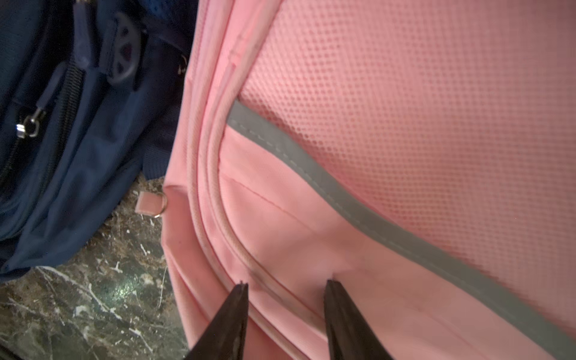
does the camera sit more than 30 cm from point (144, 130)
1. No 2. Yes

1.

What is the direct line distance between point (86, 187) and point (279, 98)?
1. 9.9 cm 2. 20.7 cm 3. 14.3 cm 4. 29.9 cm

3.

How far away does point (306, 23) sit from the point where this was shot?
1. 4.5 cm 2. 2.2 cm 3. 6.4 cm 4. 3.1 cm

3.

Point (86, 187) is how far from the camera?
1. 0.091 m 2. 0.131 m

2.

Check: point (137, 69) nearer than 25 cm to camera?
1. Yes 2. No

1.

